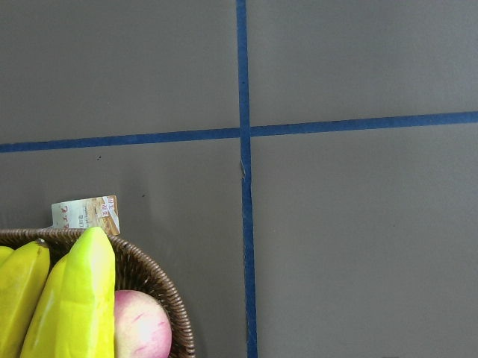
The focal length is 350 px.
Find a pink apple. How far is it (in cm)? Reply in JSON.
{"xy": [143, 335], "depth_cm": 27.6}
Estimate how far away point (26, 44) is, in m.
0.393
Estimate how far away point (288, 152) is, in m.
0.337
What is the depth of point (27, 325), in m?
0.296
